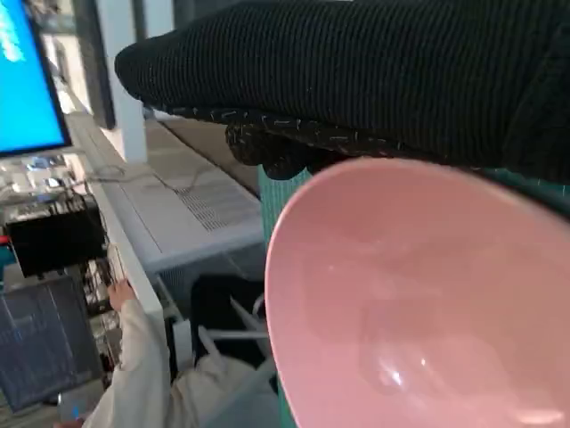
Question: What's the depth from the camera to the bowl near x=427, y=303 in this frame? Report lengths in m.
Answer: 0.127 m.

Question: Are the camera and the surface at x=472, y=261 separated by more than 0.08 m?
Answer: Yep.

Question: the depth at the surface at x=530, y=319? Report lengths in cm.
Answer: 9.8 cm.

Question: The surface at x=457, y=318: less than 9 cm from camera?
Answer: Nope.

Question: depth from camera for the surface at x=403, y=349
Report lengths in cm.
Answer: 13.7 cm.

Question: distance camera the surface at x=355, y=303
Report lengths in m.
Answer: 0.136 m.

